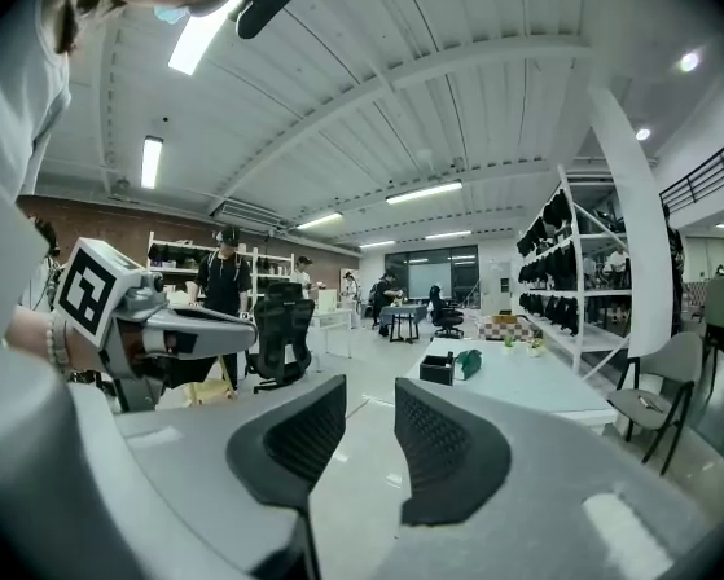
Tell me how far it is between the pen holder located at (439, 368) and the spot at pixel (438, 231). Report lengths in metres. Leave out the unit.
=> 4.7
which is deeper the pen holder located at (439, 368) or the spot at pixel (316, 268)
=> spot at pixel (316, 268)
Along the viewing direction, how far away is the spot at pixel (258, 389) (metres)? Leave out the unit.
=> 1.8
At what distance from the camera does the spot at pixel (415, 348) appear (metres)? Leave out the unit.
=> 3.3
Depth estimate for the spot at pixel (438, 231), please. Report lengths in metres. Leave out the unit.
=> 4.5
